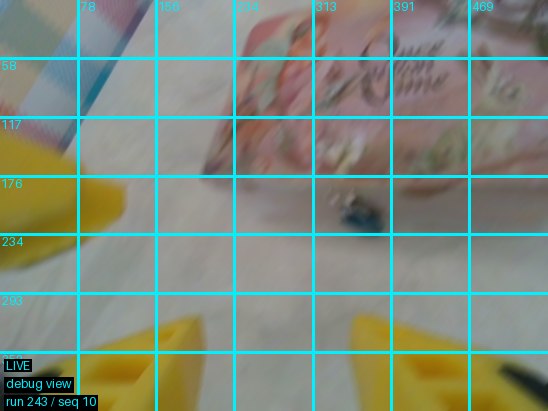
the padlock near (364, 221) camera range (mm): 252
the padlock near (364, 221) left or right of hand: right
